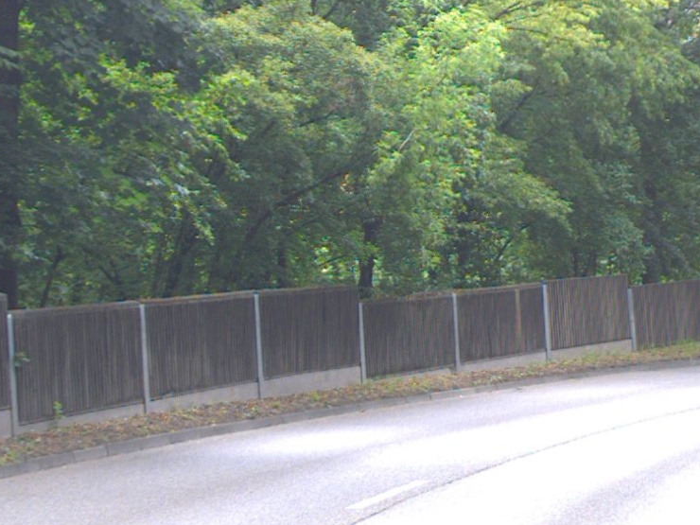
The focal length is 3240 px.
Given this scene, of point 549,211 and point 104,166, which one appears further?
point 549,211

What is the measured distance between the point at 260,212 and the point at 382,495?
13213 mm

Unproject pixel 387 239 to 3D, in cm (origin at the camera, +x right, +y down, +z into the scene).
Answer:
(49, -29, 4273)

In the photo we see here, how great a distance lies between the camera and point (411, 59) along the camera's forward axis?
38841mm

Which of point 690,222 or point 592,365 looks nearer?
point 592,365

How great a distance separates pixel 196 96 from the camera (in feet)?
114

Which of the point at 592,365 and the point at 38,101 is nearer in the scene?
the point at 38,101

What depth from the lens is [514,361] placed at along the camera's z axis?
4429 centimetres

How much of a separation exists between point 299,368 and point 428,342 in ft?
16.6

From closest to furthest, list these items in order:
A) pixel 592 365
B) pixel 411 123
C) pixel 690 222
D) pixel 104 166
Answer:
pixel 104 166
pixel 411 123
pixel 592 365
pixel 690 222

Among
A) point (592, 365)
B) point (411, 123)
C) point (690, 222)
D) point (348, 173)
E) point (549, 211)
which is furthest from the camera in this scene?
point (690, 222)

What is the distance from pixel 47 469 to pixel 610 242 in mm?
26084

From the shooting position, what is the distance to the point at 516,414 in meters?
36.0

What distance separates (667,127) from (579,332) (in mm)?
7439

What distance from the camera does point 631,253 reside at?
50.9 meters

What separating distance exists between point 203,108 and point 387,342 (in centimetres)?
860

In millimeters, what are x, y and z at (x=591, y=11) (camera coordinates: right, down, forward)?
(3452, -3558, 46518)

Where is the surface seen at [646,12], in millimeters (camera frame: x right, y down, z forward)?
(4576, -3831, 50174)

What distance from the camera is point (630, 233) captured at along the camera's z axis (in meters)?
51.3

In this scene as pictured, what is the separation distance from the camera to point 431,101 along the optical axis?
1542 inches

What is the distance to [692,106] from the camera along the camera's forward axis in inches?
2007

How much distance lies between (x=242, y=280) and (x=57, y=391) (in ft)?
37.6

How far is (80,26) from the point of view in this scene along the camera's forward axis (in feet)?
99.3
